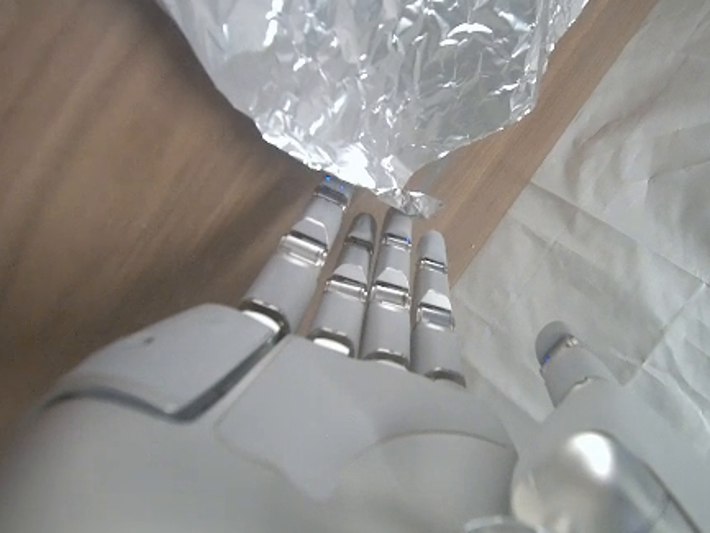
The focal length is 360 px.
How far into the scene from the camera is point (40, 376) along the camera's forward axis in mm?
163

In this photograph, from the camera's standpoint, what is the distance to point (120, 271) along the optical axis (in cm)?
16.1

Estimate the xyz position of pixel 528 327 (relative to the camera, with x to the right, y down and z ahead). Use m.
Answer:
(0.233, 0.075, 0.455)

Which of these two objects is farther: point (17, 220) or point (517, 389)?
point (517, 389)

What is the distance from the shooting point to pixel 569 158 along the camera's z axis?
47.1cm

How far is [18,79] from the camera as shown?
0.11 m

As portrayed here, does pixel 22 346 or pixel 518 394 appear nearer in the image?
pixel 22 346

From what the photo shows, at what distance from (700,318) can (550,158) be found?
26.4cm

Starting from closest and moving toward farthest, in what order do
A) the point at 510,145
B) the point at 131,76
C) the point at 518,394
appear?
the point at 131,76 < the point at 510,145 < the point at 518,394

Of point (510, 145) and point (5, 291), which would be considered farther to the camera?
point (510, 145)

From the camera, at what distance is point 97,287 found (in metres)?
0.16

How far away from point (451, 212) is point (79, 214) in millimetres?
287

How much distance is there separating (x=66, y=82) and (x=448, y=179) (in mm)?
249

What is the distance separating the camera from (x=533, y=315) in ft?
1.49

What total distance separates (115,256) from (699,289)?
530mm

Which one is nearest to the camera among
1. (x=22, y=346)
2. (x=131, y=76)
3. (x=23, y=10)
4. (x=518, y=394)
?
(x=23, y=10)

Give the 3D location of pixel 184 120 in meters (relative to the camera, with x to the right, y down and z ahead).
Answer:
(-0.059, -0.048, 0.145)

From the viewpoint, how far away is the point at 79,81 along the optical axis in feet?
0.40

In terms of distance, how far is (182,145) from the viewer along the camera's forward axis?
0.15 metres

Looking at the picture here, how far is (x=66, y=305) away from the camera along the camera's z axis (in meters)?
0.15

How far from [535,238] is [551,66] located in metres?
0.21

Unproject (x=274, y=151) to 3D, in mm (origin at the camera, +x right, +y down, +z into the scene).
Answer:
(-35, -48, 176)

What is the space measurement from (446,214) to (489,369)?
0.767 ft
